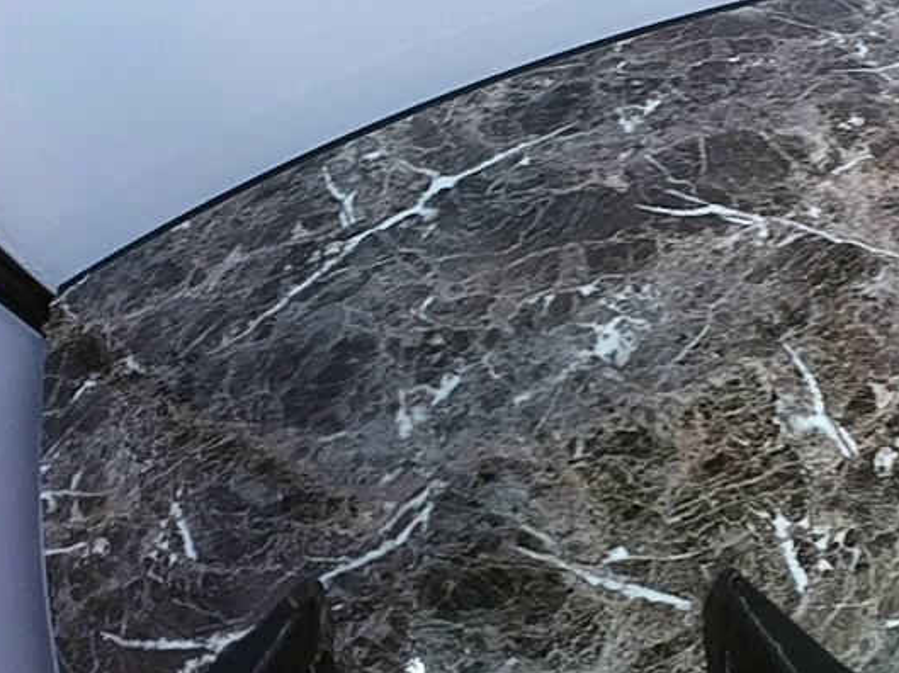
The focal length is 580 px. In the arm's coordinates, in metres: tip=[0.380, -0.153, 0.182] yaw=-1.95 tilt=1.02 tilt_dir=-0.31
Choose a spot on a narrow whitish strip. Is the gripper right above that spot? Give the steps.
Narrow whitish strip: pixel (636, 593)
Where the gripper would land: (565, 633)
Offset right in the picture ≈ 0.032 m
Offset up in the picture ≈ 0.016 m
Picture right, in the arm's axes = (cos(yaw), sin(yaw)) = (cos(-1.95), sin(-1.95)) = (-0.370, -0.929)
Picture up, in the arm's axes = (-sin(yaw), cos(yaw)) = (0.929, -0.370)
Move = offset right · picture right + offset up · picture up = 0.032 · (-0.370, -0.929) + 0.016 · (0.929, -0.370) = (0.003, -0.036) m
New position = tip + move = (0.380, -0.153) + (0.003, -0.036) = (0.383, -0.189) m
Distance to move = √(0.003² + (-0.036)²) = 0.036 m
Lined up (within 0.02 m)? 0.036 ≥ 0.02, so no
